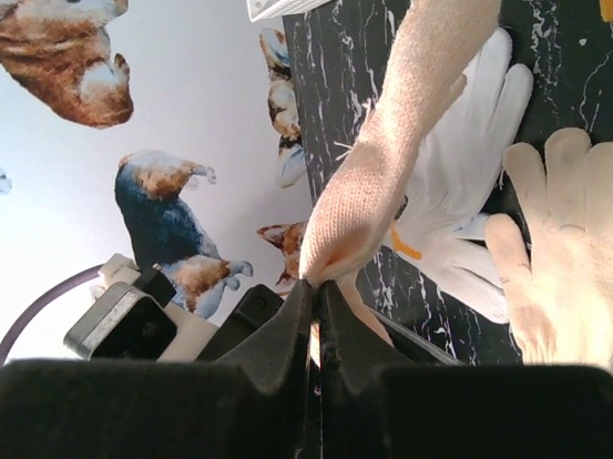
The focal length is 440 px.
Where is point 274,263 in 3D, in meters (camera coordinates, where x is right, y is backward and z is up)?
(-0.063, -0.872, -0.067)

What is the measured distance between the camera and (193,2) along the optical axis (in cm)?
75.7

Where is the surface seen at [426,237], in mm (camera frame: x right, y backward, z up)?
(109, -390, -8)

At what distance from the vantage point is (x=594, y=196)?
0.26 metres

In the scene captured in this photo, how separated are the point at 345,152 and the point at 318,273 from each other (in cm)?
50.1

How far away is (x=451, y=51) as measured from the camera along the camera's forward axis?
0.11 meters

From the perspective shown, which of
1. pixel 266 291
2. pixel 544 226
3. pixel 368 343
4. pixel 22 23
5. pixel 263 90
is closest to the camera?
pixel 368 343

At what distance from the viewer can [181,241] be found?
802mm

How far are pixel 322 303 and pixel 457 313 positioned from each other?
1.224 ft

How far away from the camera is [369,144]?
0.13 meters

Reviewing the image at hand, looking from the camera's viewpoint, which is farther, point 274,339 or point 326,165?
point 326,165

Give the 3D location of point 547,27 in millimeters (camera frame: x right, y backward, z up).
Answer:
(160, -279, 135)

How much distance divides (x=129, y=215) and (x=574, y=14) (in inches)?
27.60

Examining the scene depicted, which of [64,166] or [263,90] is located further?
[263,90]

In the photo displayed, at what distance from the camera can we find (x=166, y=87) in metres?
0.76

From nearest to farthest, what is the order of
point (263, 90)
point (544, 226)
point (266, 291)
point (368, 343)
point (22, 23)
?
point (368, 343) < point (266, 291) < point (544, 226) < point (22, 23) < point (263, 90)

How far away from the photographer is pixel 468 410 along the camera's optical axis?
0.03 meters

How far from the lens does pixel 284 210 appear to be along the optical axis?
0.86 metres

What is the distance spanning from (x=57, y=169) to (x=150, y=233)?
0.18 metres

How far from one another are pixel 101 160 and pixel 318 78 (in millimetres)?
388

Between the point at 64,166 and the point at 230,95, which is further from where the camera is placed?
the point at 230,95

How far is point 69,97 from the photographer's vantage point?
71.1 cm

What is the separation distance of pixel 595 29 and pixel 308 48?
481 mm
